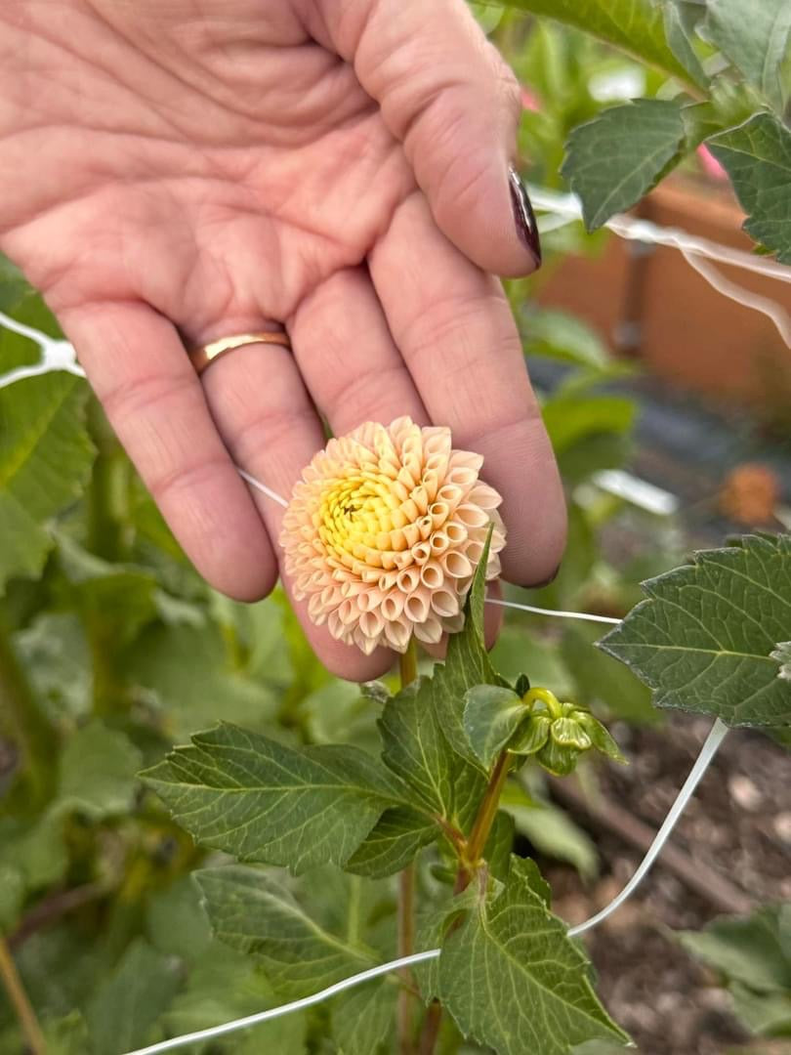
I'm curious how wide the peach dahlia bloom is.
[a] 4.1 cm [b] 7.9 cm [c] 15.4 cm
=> a
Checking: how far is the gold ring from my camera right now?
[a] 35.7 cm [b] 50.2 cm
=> a
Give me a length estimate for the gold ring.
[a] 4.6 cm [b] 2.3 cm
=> b
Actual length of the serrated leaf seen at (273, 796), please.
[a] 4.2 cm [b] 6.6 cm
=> a
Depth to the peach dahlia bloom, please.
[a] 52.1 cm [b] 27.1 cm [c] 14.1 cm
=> b
